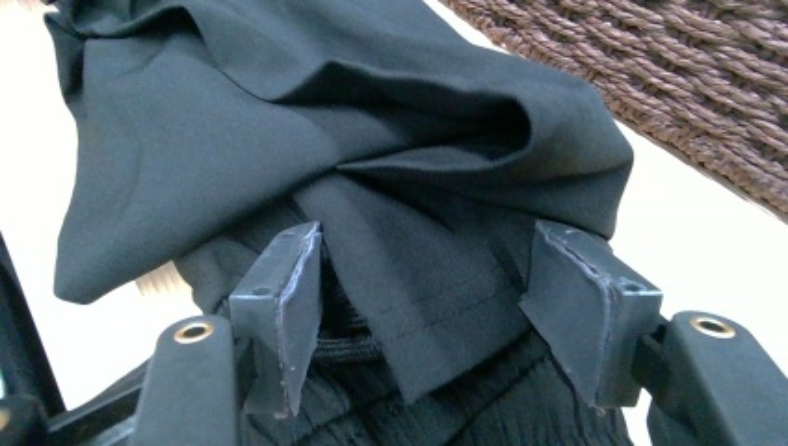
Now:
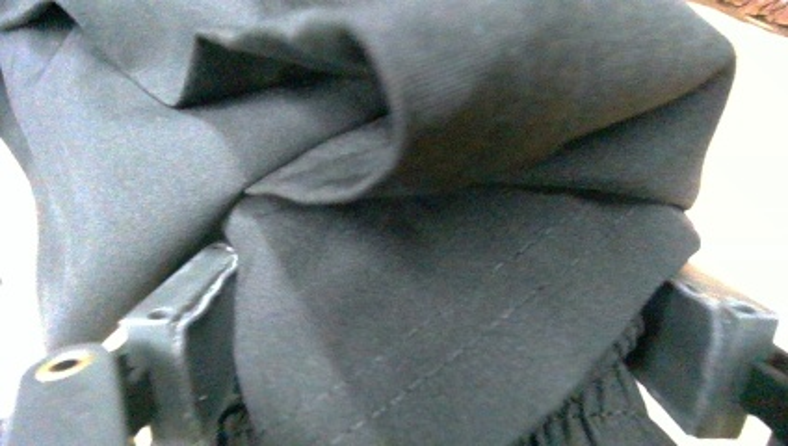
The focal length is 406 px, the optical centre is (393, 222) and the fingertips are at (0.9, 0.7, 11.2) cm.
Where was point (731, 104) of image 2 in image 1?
[630, 180]
